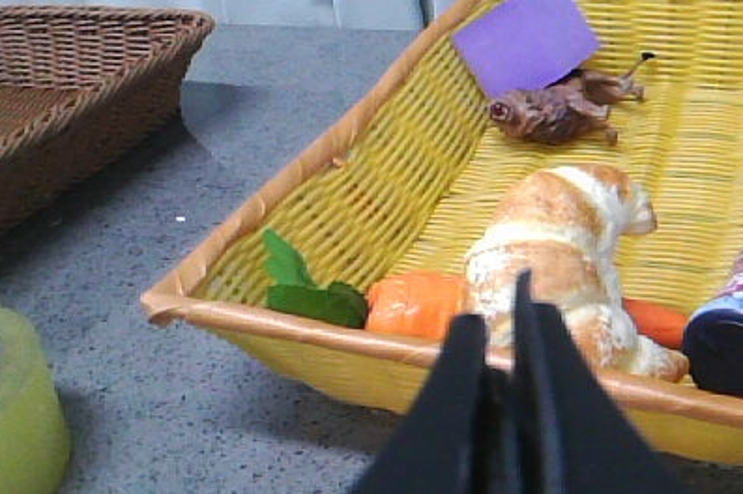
Prompt: Moving the brown toy animal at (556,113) which way, right or left, would make it less off-centre in the picture?
Response: left

Prompt: Of right or left, which half of the picture lacks the brown toy animal?
Response: left

Prompt: Which vertical edge of the frame is not the closest one to the purple block at (536,36), left or right?
Response: left

Prompt: Cropping slivers off the image's upper edge, which object is lost sooner, the brown toy animal or the purple block at (536,36)?
Response: the purple block

